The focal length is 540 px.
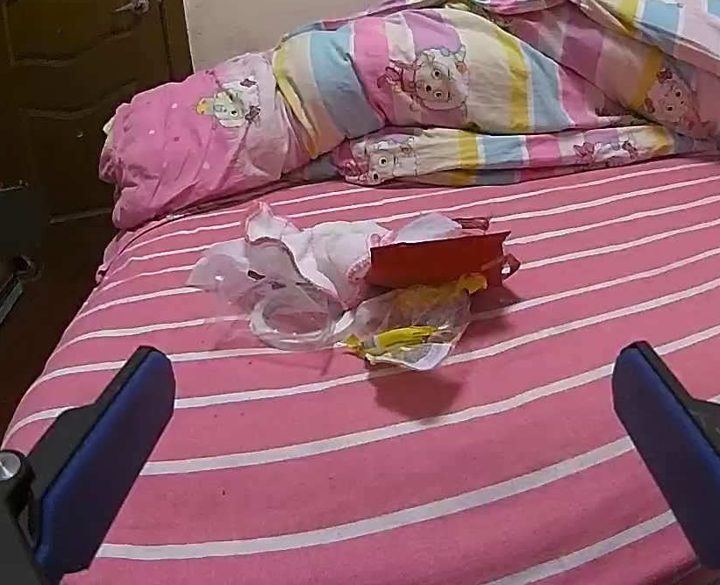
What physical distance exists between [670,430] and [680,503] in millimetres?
15

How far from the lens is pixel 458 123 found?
79.1 cm

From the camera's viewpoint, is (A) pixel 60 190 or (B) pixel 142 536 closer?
(B) pixel 142 536

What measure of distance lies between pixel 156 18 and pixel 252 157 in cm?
120.6

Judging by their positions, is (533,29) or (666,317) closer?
(666,317)

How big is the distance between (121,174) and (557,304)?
732mm

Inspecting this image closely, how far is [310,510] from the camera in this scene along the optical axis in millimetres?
341

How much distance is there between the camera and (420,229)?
55.4 centimetres

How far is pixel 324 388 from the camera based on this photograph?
0.425m

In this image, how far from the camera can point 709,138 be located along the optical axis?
0.763m

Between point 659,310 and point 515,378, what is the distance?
0.161 m

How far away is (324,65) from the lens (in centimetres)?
78.6

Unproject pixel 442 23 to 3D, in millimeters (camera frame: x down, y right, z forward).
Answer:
(-430, 131, 786)

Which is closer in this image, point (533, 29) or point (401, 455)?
point (401, 455)

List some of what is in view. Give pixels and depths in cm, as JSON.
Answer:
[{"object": "red wrapper", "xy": [437, 260], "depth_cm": 43.9}, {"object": "pink striped bed", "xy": [655, 303], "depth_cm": 45.2}, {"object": "yellow wrapper", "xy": [401, 344], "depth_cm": 40.8}]

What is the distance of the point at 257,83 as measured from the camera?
2.741ft

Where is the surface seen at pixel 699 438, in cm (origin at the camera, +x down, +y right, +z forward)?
(2.9, 6.0, 8.1)

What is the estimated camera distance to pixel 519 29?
77.7 centimetres
